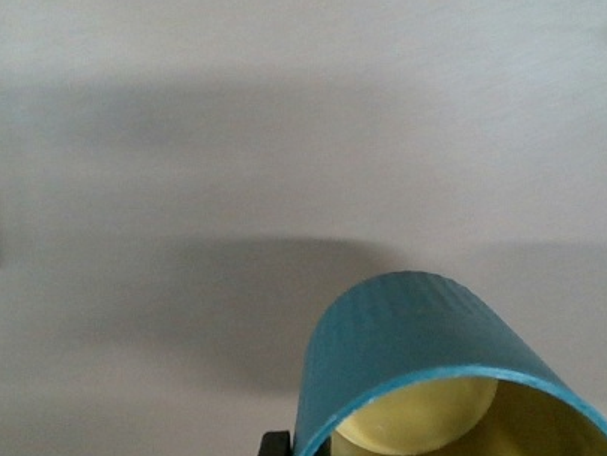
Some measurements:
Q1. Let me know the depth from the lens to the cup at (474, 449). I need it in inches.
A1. 7.9

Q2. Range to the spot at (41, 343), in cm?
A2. 30.6

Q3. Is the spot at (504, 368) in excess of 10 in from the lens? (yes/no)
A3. no

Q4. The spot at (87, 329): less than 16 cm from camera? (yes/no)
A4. no

